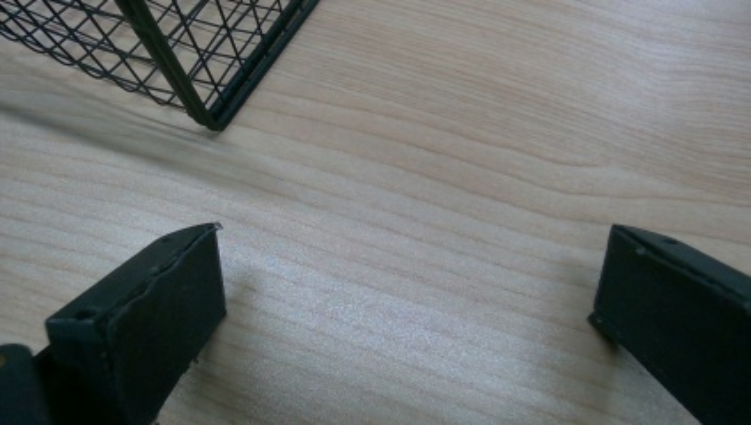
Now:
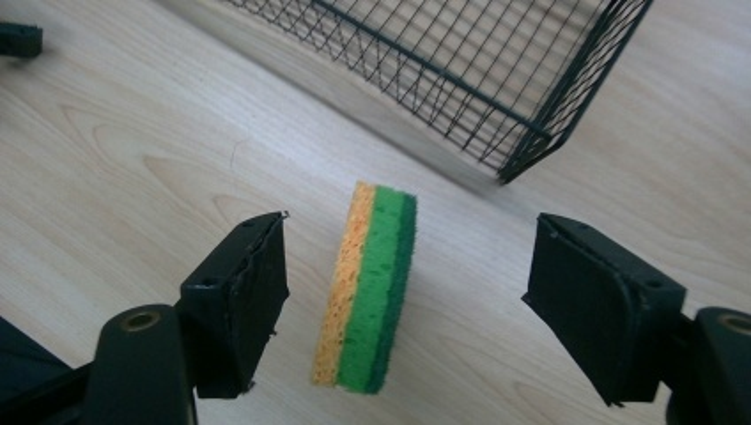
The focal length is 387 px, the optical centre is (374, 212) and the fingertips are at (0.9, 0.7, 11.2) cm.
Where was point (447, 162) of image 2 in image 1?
[106, 119]
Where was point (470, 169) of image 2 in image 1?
[150, 122]
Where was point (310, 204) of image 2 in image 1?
out of view
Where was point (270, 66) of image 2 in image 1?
out of view
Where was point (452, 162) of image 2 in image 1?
[115, 116]
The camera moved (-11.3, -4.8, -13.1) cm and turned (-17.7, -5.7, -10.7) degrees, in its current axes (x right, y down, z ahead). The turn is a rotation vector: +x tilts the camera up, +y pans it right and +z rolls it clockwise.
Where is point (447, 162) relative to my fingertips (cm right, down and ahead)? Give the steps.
In image 1: (106, 119)
Lens distortion: small
With the camera's turn undone = (106, 119) rotated by (17.7, 5.7, 10.7) degrees = (159, -63)
Parallax in x = 159 − 447 = -288 px
Pixels from centre = 159 − 374 = -215 px
Depth = (focal length × move right − pixels from centre × move ahead) / parallax = (387 × (-11.3) − (-215) × (-13.1)) / (-288) = (-4373.1 − 2816.5) / (-288) = -7189.6 / (-288) = 25.0 cm
Right of the camera = (x − centre x) × depth / focal length = (447 − 374) × 25.0 / 387 = 4.7 cm
Down from the camera = (y − centre y) × depth / focal length = (162 − 212) × 25.0 / 387 = -3.2 cm
From the fingertips = (right, down, depth) − fingertips = (4.7, -3.2, 25.0) − (0.9, 0.7, 11.2) = (3.8, -3.9, 13.8) cm
Between the fingers? no
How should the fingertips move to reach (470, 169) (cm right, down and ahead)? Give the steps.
In image 1: (150, 122)
Lens distortion: small
With the camera's turn undone = (150, 122) rotated by (17.7, 5.7, 10.7) degrees = (204, -52)
Parallax in x = 204 − 470 = -266 px
Pixels from centre = 204 − 374 = -170 px
Depth = (focal length × move right − pixels from centre × move ahead) / parallax = (387 × (-11.3) − (-170) × (-13.1)) / (-266) = (-4373.1 − 2227) / (-266) = -6600.1 / (-266) = 24.8 cm
Right of the camera = (x − centre x) × depth / focal length = (470 − 374) × 24.8 / 387 = 6.2 cm
Down from the camera = (y − centre y) × depth / focal length = (169 − 212) × 24.8 / 387 = -2.8 cm
From the fingertips = (right, down, depth) − fingertips = (6.2, -2.8, 24.8) − (0.9, 0.7, 11.2) = (5.3, -3.5, 13.6) cm
Between the fingers? no
